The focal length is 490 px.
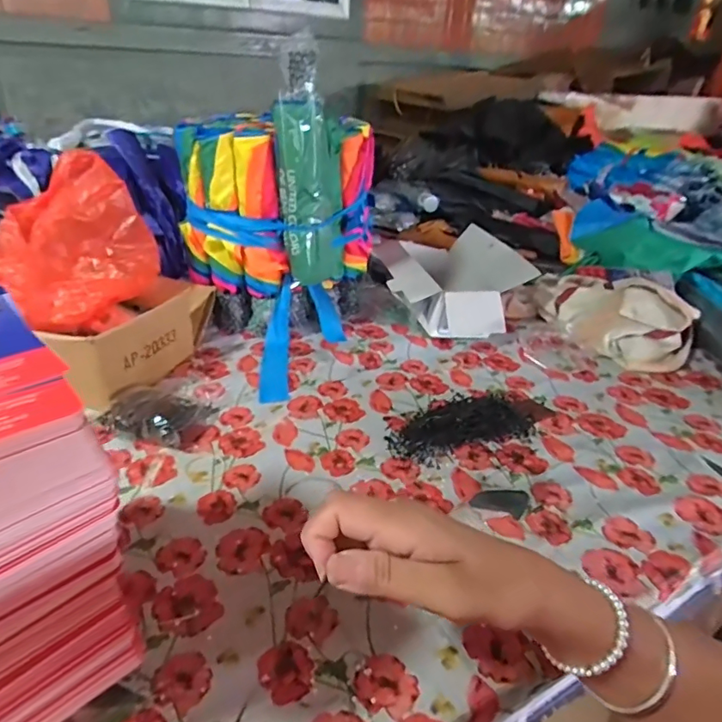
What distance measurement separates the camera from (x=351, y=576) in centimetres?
23.4

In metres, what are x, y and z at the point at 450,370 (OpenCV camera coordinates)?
(0.130, 0.014, 0.706)

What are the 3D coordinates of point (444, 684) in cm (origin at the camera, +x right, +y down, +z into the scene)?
(5.8, 22.5, 34.0)

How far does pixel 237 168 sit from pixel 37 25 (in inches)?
88.14

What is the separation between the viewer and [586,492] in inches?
19.62

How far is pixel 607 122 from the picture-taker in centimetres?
177.7

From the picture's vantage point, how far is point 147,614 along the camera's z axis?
37.5 cm

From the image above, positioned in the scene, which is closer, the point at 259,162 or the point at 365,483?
the point at 365,483

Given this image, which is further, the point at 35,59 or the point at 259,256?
the point at 35,59

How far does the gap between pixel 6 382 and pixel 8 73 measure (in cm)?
270.4

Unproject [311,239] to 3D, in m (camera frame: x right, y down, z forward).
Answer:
(-0.070, -0.173, 0.694)

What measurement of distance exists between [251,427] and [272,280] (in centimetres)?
25.1

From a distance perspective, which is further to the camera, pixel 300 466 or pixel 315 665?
pixel 300 466

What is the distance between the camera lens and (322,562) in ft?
0.777

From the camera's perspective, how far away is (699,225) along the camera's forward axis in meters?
1.221

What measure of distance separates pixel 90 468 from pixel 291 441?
0.362 meters

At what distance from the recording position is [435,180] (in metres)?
1.192

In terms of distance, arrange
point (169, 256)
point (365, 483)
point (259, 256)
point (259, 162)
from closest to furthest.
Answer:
point (365, 483)
point (259, 162)
point (259, 256)
point (169, 256)

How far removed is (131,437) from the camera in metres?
0.549

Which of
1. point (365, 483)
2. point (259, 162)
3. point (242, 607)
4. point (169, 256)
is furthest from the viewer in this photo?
point (169, 256)

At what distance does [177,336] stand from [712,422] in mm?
702

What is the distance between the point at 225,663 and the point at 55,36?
2744 millimetres

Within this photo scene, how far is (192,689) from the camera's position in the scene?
0.329 meters
